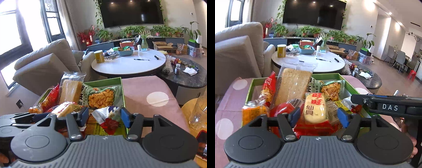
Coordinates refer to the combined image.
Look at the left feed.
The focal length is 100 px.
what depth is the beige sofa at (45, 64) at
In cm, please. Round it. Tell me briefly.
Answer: 46 centimetres from the camera.
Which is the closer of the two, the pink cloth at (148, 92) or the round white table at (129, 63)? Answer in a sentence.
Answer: The pink cloth is closer.
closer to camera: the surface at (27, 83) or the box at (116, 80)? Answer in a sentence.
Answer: It's the box at (116, 80).
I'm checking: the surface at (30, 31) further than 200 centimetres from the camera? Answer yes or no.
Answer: no
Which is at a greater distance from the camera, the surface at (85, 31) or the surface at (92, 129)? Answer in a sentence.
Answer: My answer is the surface at (85, 31).
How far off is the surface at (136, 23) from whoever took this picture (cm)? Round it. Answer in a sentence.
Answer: The camera is 191 centimetres from the surface at (136, 23).
